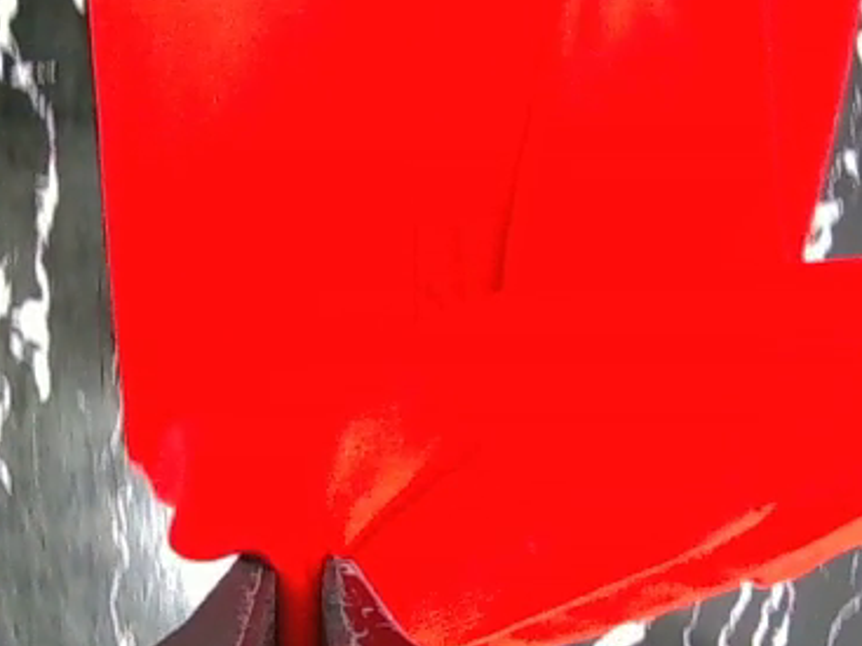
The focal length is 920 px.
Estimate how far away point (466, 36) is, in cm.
26.5
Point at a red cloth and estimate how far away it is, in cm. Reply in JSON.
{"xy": [482, 175], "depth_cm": 27.8}
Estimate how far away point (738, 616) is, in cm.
36.6
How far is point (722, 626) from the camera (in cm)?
36.6
